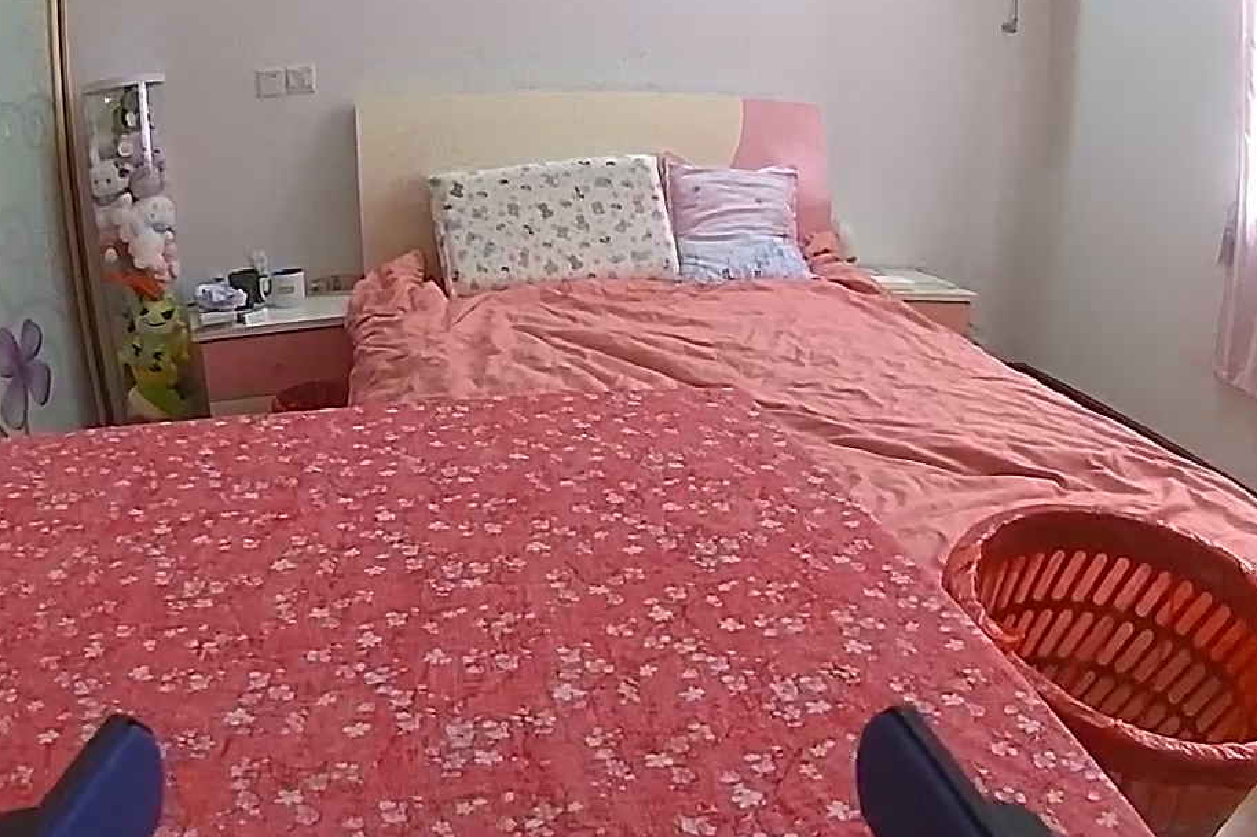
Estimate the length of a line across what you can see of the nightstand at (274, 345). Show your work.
Real size ≈ 22.4 cm
Edge pixels: (268, 307), (282, 391)
Apparent size = sqrt((282 - 268)^2 + (391 - 307)^2) = 85 px
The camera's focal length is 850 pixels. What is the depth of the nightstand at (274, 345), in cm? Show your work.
Distance from the camera = focal length * real size / apparent size = 850 * 22.4 / 85 = 224.0 cm
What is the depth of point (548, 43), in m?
2.239
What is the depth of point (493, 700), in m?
0.358
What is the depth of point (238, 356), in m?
2.105
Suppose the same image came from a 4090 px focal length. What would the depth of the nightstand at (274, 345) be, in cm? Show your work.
Distance from the camera = focal length * real size / apparent size = 4090 * 22.4 / 85 = 1077.8 cm
